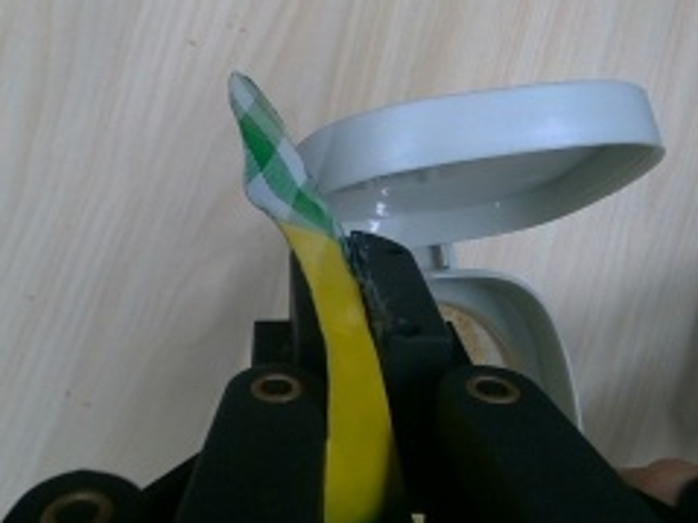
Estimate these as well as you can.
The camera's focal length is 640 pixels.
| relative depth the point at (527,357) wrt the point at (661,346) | -4.2 inches |
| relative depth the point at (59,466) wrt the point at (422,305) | 6.6 inches |
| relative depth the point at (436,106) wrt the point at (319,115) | -7.1 inches |
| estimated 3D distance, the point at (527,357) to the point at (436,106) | 4.1 inches |
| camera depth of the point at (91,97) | 10.9 inches |
